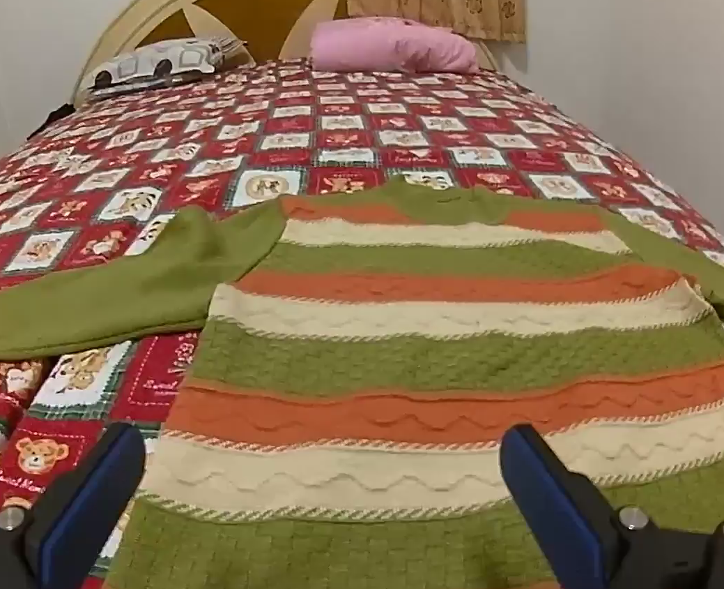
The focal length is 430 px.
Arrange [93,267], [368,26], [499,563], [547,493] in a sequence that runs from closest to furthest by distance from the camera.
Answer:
[547,493] → [499,563] → [93,267] → [368,26]

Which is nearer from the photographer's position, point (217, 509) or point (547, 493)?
point (547, 493)

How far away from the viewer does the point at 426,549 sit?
0.544 feet

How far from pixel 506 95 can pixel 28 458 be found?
1169 millimetres

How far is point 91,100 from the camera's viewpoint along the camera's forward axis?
129.9cm

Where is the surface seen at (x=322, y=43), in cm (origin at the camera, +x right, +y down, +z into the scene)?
(-10.7, -79.3, 118.3)

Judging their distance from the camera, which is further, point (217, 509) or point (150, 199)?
point (150, 199)

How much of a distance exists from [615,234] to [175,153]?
25.33 inches

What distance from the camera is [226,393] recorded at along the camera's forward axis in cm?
22.7

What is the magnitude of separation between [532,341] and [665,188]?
571 mm

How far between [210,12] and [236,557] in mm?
1907

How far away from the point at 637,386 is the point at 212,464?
26.2cm

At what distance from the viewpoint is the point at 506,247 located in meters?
0.38

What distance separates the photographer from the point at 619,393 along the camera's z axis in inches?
9.00

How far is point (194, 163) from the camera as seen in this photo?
1.921ft

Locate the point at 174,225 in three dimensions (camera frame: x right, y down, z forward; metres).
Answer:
(-0.173, -0.065, 0.368)

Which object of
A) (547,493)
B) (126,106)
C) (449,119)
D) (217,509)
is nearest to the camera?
(547,493)

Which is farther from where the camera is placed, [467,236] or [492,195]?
[492,195]

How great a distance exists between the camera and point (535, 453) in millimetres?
92

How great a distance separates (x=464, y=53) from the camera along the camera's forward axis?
47.42 inches

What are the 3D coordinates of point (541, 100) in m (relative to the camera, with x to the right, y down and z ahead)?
(0.542, -0.571, 1.096)

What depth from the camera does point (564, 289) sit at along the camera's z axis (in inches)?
12.82

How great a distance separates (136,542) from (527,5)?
7.131ft
